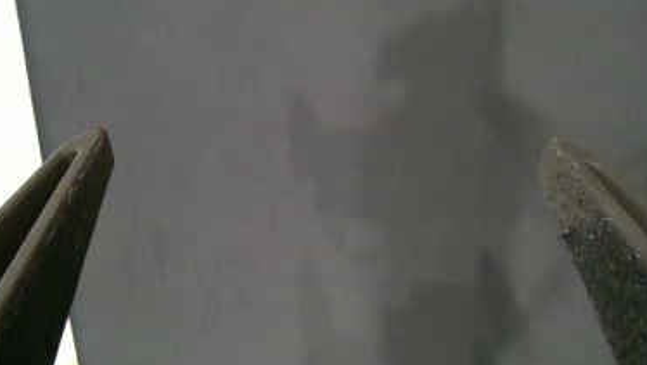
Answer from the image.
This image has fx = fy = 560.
In this picture, how far from the camera is the point at (x=519, y=227) in mm? Roughly is fine. Just the number. 309
I wonder if the point at (x=199, y=19) is further away from the camera than the point at (x=137, y=298). Answer yes or no. No.
Work out how far the point at (x=199, y=19) is from the point at (x=519, y=227). Measure in mm. Roughly is fine. Just the number. 210
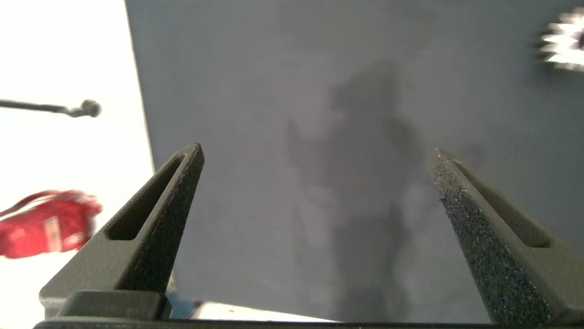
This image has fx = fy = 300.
In this picture, how far from the camera is the point at (x=466, y=206) in mm? Roughly is fine. Just the number. 98
I wonder if the point at (x=287, y=200) is further away from the camera than the point at (x=266, y=26). Answer yes or no. Yes.
Work out how far the point at (x=95, y=32) is from the point at (x=466, y=206). Measure in mm. Roughly is fine. Just the number. 401
